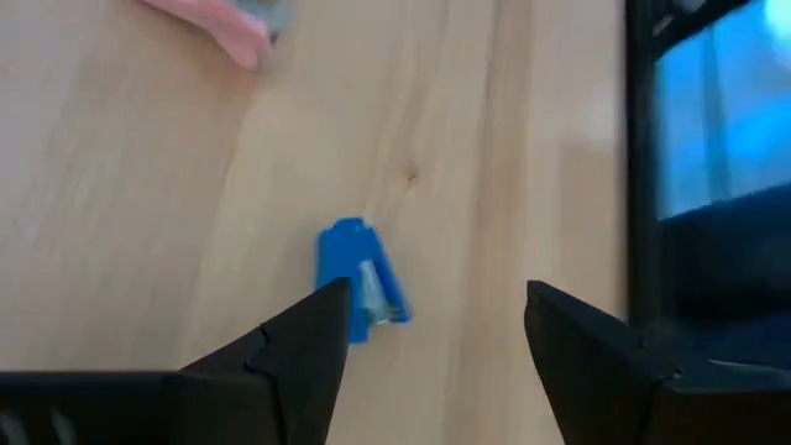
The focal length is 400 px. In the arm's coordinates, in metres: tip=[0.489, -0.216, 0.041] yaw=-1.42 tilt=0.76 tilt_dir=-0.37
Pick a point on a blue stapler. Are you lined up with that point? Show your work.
Blue stapler: pixel (350, 249)
Where the gripper would land if lowered vertically: (404, 302)
Offset right in the image ~ -0.018 m
Offset up in the image ~ 0.016 m
Image right, in the arm's axes = (cos(yaw), sin(yaw)) = (cos(-1.42), sin(-1.42)) = (0.150, -0.989)
Image up, in the arm's axes = (-sin(yaw), cos(yaw)) = (0.989, 0.150)
Move = offset right * image right + offset up * image up = -0.018 * (0.150, -0.989) + 0.016 * (0.989, 0.150) = (0.013, 0.020) m
New position = tip + move = (0.489, -0.216) + (0.013, 0.020) = (0.502, -0.196) m
Length of the move = sqrt(0.013**2 + 0.020**2) = 0.024 m
Lined up (within 0.02 m)? 0.024 >= 0.02, so no
